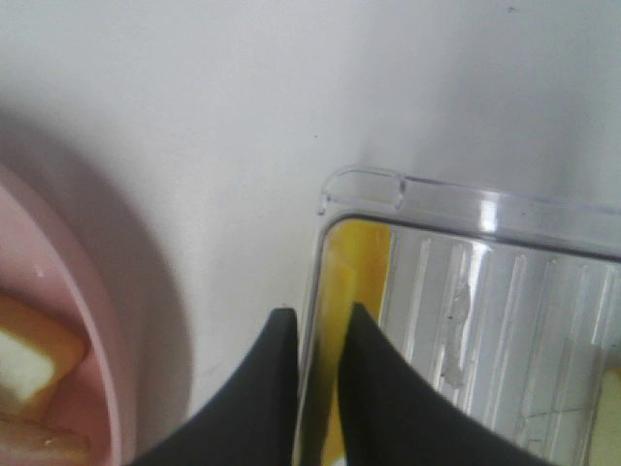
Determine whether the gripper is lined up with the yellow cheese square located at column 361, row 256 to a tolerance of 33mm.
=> yes
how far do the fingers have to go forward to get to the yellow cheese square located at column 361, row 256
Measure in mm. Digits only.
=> 55
